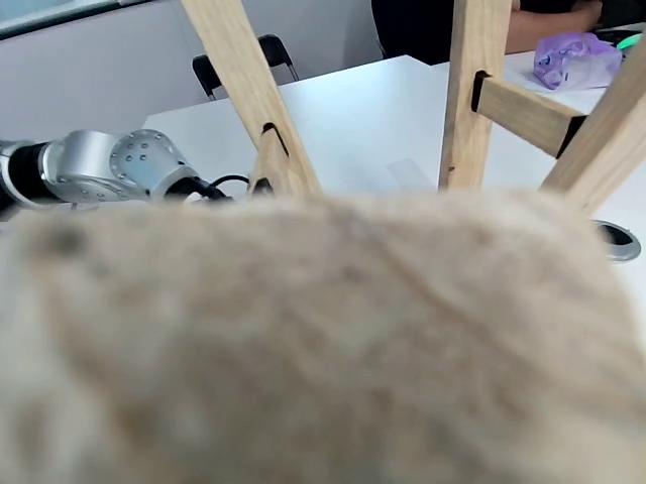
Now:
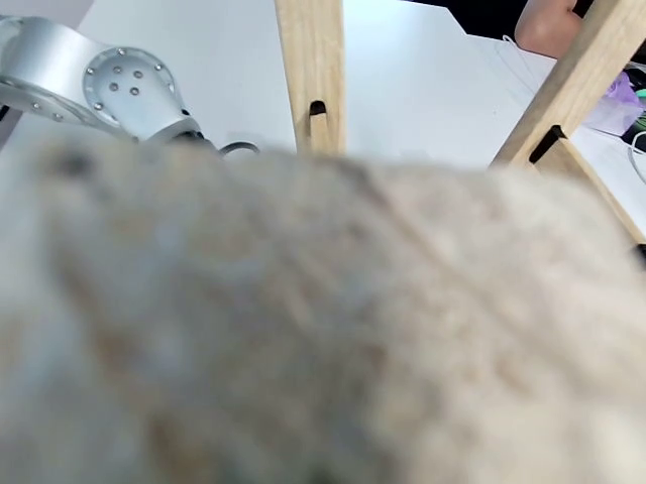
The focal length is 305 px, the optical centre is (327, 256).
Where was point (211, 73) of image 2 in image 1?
[213, 167]
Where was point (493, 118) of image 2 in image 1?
hidden
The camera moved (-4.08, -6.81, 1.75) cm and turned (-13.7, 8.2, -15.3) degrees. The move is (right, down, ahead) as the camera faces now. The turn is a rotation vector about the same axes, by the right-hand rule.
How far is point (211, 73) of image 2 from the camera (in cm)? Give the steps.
In image 1: (213, 167)
Lens distortion: small
With the camera's turn undone = (213, 167) rotated by (13.7, -8.2, 15.3) degrees = (187, 31)
Disparity in y = 31 - 73 = -42 px
Pixels from centre = 31 - 256 = -225 px
Depth = (focal length * move down - pixels from centre * move ahead) / disparity = (305 * (-6.81) - (-225) * 1.75) / (-42) = (-2077.05 - (-393.75)) / (-42) = -1683.3 / (-42) = 40.1 cm
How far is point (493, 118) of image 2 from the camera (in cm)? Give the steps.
In image 1: hidden, so can't triangulate
Depth: about 44.9 cm
